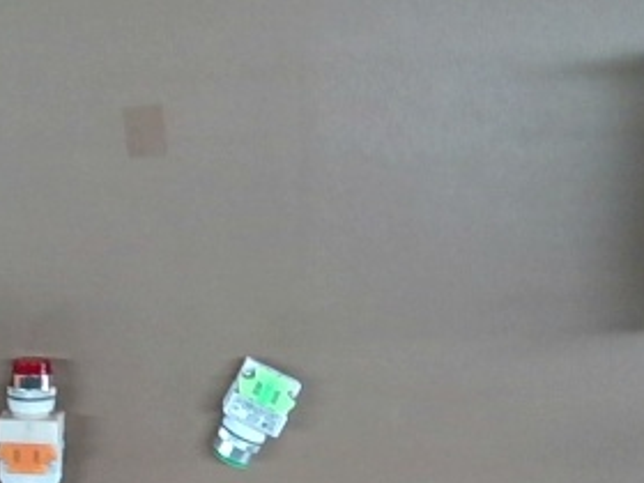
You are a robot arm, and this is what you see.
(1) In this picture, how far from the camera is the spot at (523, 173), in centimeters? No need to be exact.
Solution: Roughly 57 centimeters.
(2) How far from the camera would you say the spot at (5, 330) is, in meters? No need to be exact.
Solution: Roughly 0.53 meters.
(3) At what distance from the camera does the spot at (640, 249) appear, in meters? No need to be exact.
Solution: Roughly 0.59 meters.
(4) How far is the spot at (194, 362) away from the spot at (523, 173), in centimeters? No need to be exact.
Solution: Roughly 24 centimeters.
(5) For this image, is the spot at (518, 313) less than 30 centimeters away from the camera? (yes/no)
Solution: No.
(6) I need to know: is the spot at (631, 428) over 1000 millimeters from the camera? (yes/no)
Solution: No.
